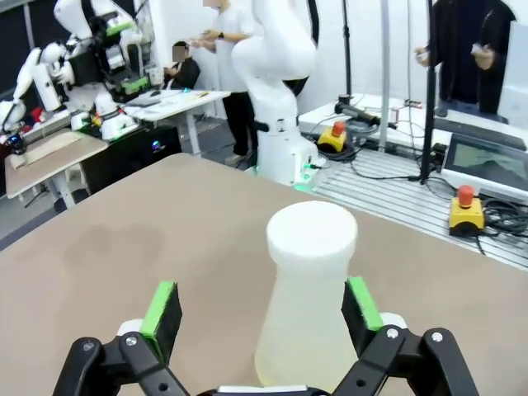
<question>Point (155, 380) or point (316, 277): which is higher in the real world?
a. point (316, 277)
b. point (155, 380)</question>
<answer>b</answer>
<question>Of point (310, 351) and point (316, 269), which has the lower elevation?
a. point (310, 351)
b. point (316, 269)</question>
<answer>a</answer>
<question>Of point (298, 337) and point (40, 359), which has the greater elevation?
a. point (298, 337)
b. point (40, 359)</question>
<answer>a</answer>
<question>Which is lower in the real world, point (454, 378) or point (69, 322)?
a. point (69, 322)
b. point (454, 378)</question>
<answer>a</answer>
